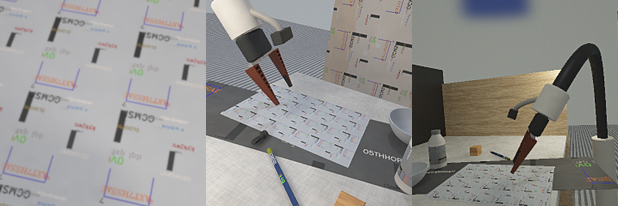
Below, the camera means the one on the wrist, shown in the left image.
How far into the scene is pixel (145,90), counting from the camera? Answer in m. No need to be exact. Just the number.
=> 0.18
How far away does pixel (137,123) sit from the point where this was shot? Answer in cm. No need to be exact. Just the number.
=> 17
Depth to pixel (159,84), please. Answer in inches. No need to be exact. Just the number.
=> 7
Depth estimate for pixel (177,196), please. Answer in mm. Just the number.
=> 158
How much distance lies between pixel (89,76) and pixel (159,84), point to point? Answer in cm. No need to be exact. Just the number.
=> 4
